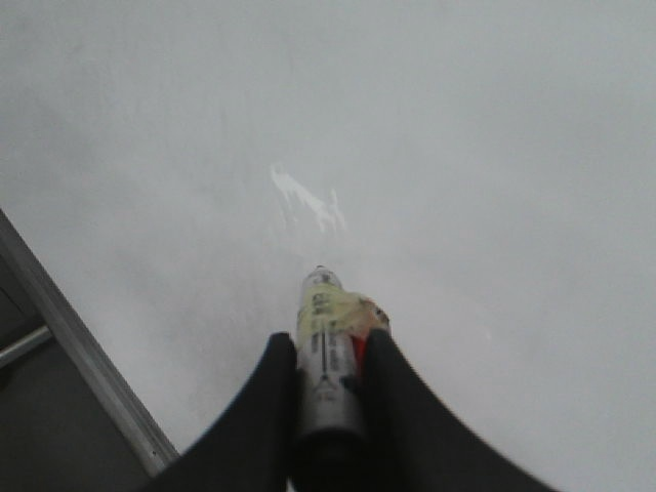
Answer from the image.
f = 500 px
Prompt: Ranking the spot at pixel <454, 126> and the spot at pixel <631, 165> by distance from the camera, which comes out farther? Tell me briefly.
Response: Farther: the spot at pixel <454, 126>

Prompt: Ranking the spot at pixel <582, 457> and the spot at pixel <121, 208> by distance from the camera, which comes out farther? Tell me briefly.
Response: Farther: the spot at pixel <121, 208>

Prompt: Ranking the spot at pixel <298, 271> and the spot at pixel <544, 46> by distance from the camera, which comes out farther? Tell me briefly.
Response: Farther: the spot at pixel <298, 271>

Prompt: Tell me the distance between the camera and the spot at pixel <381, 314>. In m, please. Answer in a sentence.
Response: I'd estimate 0.144 m.

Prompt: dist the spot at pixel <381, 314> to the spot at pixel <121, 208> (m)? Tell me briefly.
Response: ~0.205 m

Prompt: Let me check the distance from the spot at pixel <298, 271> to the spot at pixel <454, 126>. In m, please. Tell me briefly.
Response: 0.093 m or so.

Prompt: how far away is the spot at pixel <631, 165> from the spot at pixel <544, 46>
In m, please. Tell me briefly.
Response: Looks like 0.054 m.

